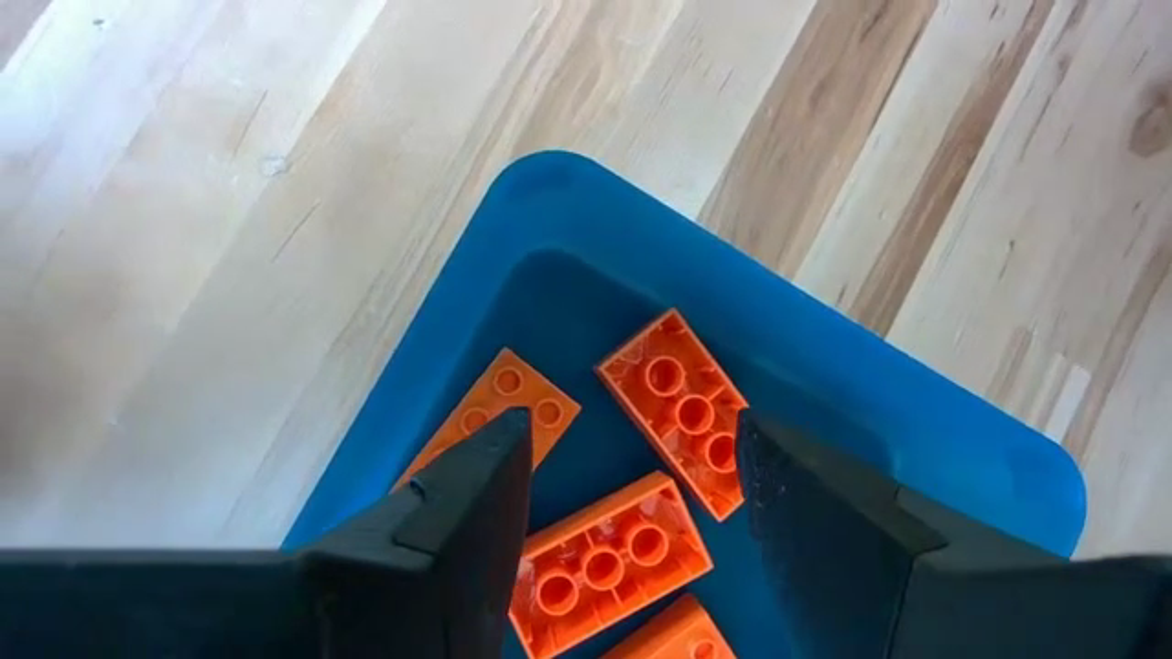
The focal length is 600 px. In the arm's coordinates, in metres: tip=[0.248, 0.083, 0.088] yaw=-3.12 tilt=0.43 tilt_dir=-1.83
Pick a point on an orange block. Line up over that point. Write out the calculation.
Orange block: pixel (619, 551)
Where the gripper would land: (584, 409)
Error right in the image ≈ 0.011 m
Error up in the image ≈ -0.046 m
Image right, in the arm's axes = (cos(yaw), sin(yaw)) = (cos(-3.12), sin(-3.12)) = (-1.000, -0.022)
Image up, in the arm's axes = (-sin(yaw), cos(yaw)) = (0.022, -1.000)
Move = error right · image right + error up · image up = 0.011 · (-1.000, -0.022) + (-0.046) · (0.022, -1.000) = (-0.012, 0.046) m
Target = tip + move = (0.248, 0.083) + (-0.012, 0.046) = (0.236, 0.129) m
Length of the move = √((-0.012)² + 0.046²) = 0.048 m
Lined up before the move (within 0.02 m)? 0.048 ≥ 0.02, so no
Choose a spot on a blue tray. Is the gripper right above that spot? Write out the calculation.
Blue tray: pixel (579, 257)
Where the gripper would land: (584, 409)
Error right in the image ≈ -0.002 m
Error up in the image ≈ 0.053 m
Image right, in the arm's axes = (cos(yaw), sin(yaw)) = (cos(-3.12), sin(-3.12)) = (-1.000, -0.022)
Image up, in the arm's axes = (-sin(yaw), cos(yaw)) = (0.022, -1.000)
Move = error right · image right + error up · image up = -0.002 · (-1.000, -0.022) + 0.053 · (0.022, -1.000) = (0.003, -0.053) m
Target = tip + move = (0.248, 0.083) + (0.003, -0.053) = (0.251, 0.030) m
Length of the move = √(0.003² + (-0.053)²) = 0.053 m
Lined up (within 0.02 m)? 0.053 ≥ 0.02, so no
